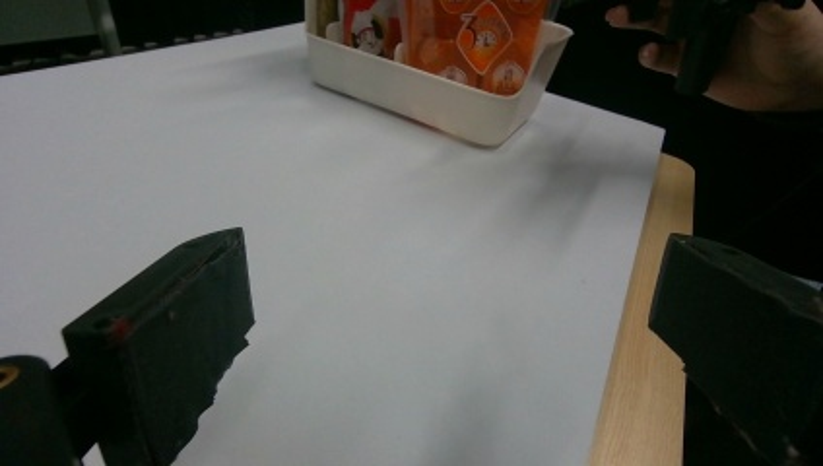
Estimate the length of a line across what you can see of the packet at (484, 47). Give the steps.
Actual span ≈ 10.6 cm
Opposite edges: (406, 47), (532, 47)
Span in pixels = 532 − 406 = 126 px
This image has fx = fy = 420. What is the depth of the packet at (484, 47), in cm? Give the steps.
Distance = focal length × actual span ÷ span in pixels = 420 × 10.6 ÷ 126 = 35.3 cm
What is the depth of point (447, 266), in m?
0.25
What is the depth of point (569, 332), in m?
0.23
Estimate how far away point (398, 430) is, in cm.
17.0
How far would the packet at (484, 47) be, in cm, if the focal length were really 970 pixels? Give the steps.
Distance = focal length × actual span ÷ span in pixels = 970 × 10.6 ÷ 126 = 81.6 cm
